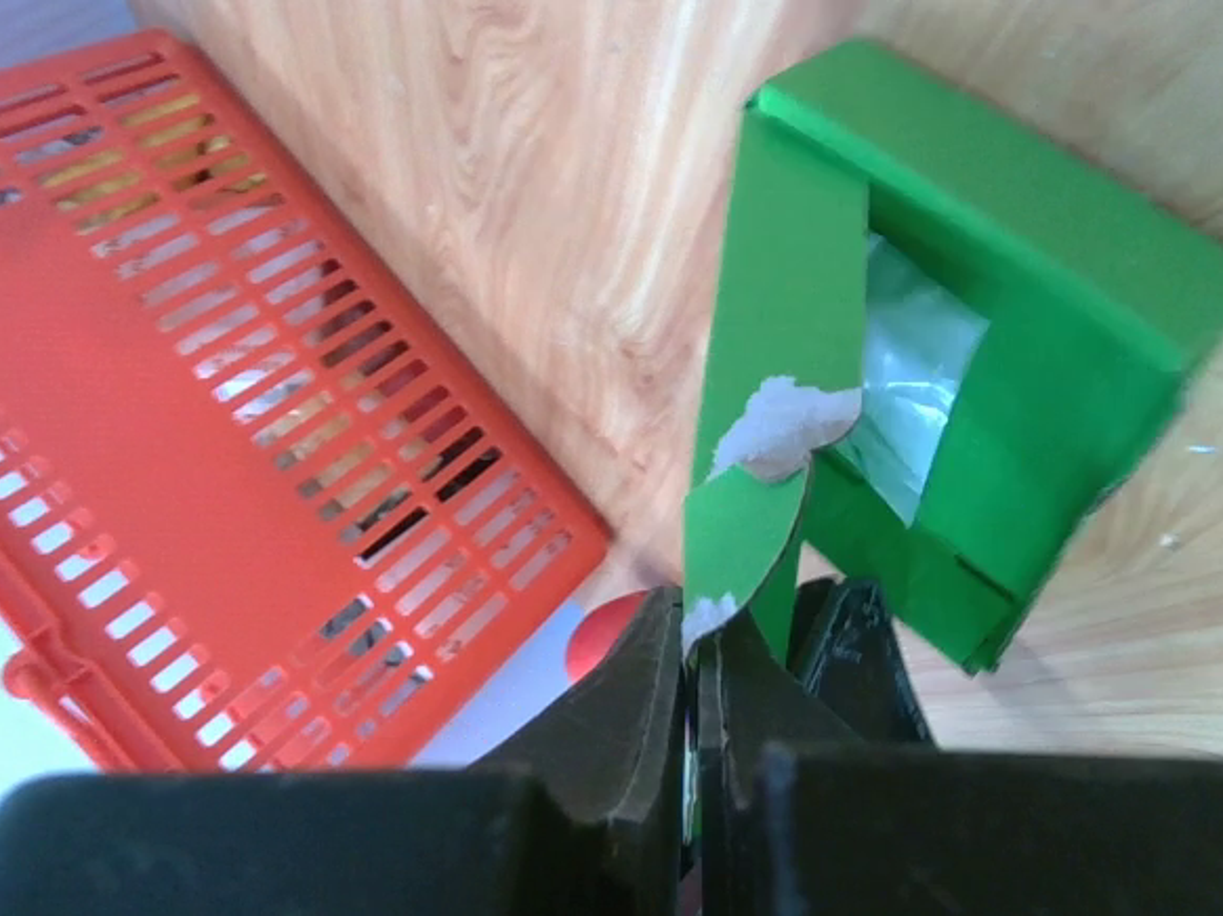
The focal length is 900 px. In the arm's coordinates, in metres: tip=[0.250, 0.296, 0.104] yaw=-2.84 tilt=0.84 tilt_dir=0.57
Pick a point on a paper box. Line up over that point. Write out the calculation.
Paper box: at (877, 156)
Spot straight below the gripper: (945, 361)
Gap right in the image ≈ -0.021 m
Gap up in the image ≈ 0.040 m
Image right, in the arm's axes = (cos(yaw), sin(yaw)) = (cos(-2.84), sin(-2.84)) = (-0.955, -0.297)
Image up, in the arm's axes = (-sin(yaw), cos(yaw)) = (0.297, -0.955)
Move = gap right × image right + gap up × image up = -0.021 × (-0.955, -0.297) + 0.040 × (0.297, -0.955) = (0.032, -0.032) m
Goal = tip + move = (0.250, 0.296) + (0.032, -0.032) = (0.282, 0.264) m
Distance to move = √(0.032² + (-0.032)²) = 0.045 m
Already lined up (within 0.02 m)? 0.045 ≥ 0.02, so no
